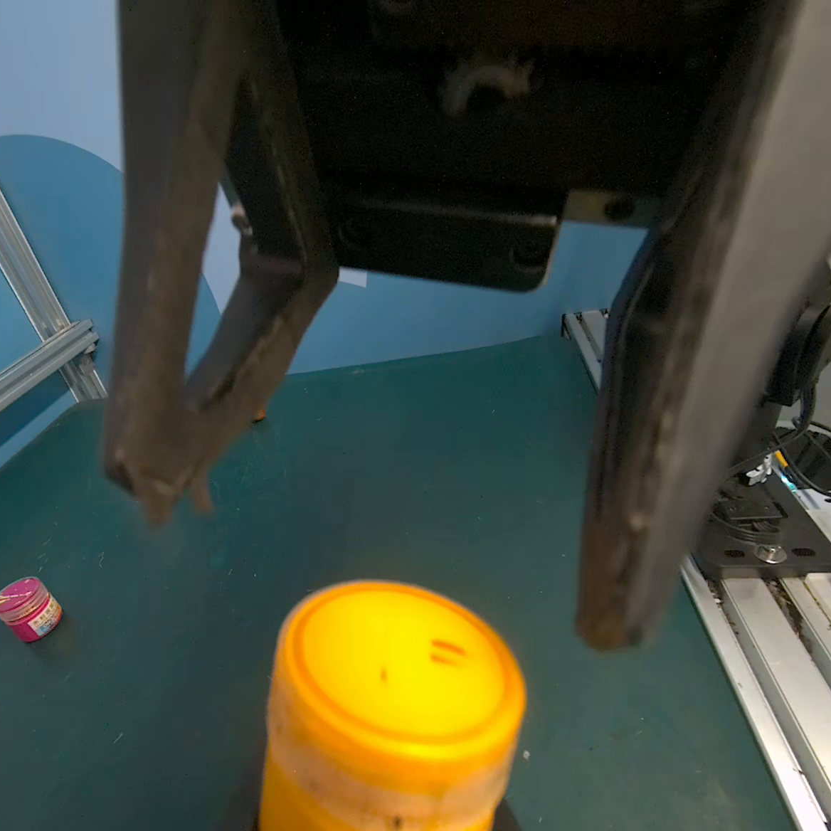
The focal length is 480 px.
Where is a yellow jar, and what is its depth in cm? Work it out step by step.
Location: (396, 706)
Endpoints: (267, 713), (517, 733)
Apparent size = sqrt((517 - 267)^2 + (733 - 713)^2) = 251 px
Actual size ≈ 3.2 cm
Depth = focal length * actual size / apparent size = 480 * 3.2 / 251 = 6.1 cm
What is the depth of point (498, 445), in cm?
42.7
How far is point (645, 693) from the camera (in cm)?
24.8
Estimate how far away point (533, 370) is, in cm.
51.5
